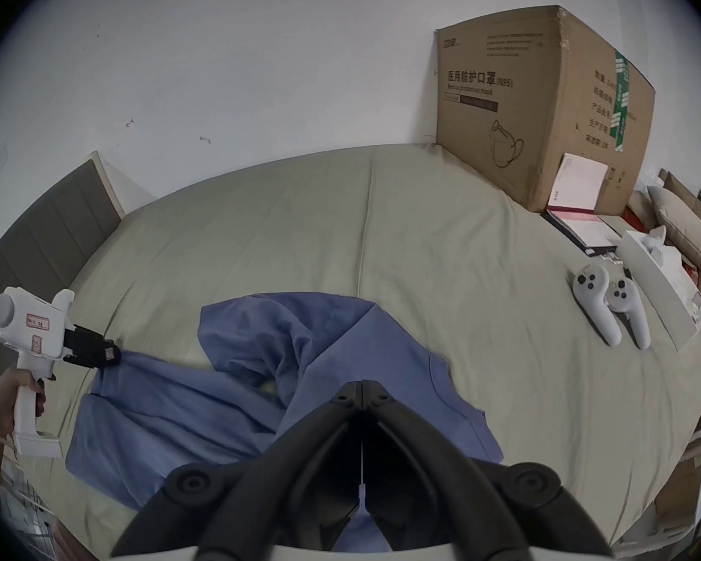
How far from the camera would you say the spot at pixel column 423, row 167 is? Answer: approx. 634 mm
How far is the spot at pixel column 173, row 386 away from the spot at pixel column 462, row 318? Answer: approx. 364 mm
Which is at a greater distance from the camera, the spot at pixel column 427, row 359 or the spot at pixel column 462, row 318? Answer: the spot at pixel column 462, row 318
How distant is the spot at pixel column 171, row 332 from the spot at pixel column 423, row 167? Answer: approx. 711 mm
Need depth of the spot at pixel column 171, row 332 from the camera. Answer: approx. 294 mm
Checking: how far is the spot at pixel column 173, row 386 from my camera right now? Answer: approx. 228 mm
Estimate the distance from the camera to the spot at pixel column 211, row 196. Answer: approx. 665 mm
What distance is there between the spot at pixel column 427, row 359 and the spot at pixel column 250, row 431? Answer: approx. 188 mm
